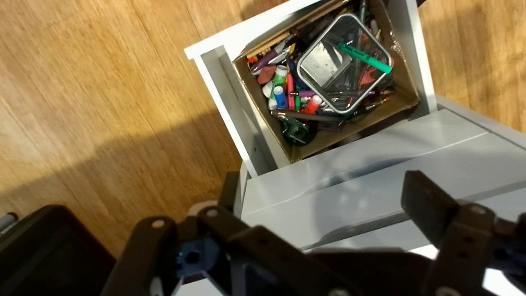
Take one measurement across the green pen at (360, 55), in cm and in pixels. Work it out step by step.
Physical size ≈ 9.6 cm
Edges: (338, 44), (391, 71)
Size in pixels = √((391 − 338)² + (71 − 44)²) = 59 px
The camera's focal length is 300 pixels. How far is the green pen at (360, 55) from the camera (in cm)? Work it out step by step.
Distance = focal length × physical size / size in pixels = 300 × 9.6 / 59 = 48.8 cm
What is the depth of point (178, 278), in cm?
11.1
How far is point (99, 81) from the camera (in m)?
0.922
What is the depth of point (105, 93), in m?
0.937
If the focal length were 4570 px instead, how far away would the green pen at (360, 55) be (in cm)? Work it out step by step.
Distance = focal length × physical size / size in pixels = 4570 × 9.6 / 59 = 743.6 cm
